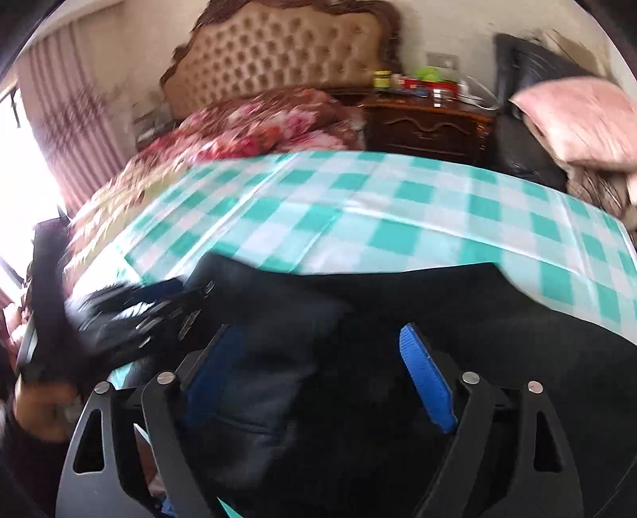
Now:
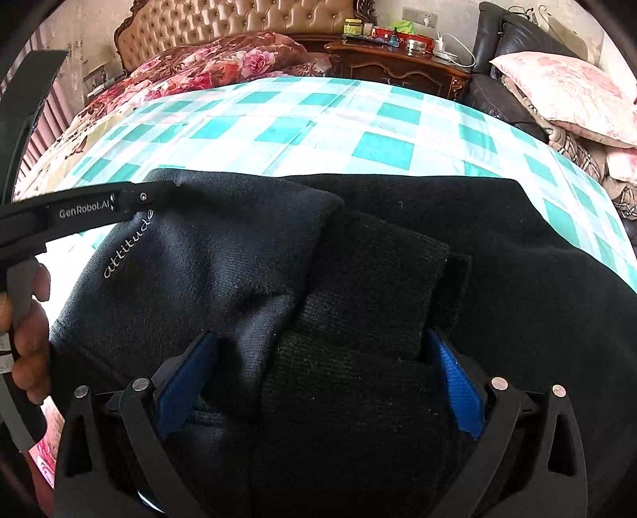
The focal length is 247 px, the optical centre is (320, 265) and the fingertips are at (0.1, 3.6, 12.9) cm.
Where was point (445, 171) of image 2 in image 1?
[440, 259]
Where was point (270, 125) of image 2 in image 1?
[306, 212]
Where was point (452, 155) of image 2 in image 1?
[455, 234]
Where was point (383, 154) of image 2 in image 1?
[393, 241]
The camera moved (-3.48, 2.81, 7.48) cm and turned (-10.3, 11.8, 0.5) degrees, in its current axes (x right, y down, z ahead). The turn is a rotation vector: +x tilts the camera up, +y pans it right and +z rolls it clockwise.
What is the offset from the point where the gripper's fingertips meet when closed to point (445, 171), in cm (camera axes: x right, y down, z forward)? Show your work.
In image 1: (440, 259)
Lens distortion: too large to triangulate
Estimated depth ≈ 21.0 cm
Right of the camera ≈ 12.4 cm
Down from the camera ≈ -9.3 cm
From the fingertips = (right, down, depth) - fingertips = (12.4, -9.3, 21.0) - (0.1, 3.6, 12.9) = (12.3, -12.9, 8.1) cm
Would closing now pinch that exact spot? no
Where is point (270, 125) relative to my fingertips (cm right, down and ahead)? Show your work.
In image 1: (306, 212)
Lens distortion: too large to triangulate
Estimated depth ≈ 26.7 cm
Right of the camera ≈ -6.2 cm
Down from the camera ≈ -17.4 cm
From the fingertips = (right, down, depth) - fingertips = (-6.2, -17.4, 26.7) - (0.1, 3.6, 12.9) = (-6.3, -21.0, 13.8) cm
Would closing now pinch that exact spot? no
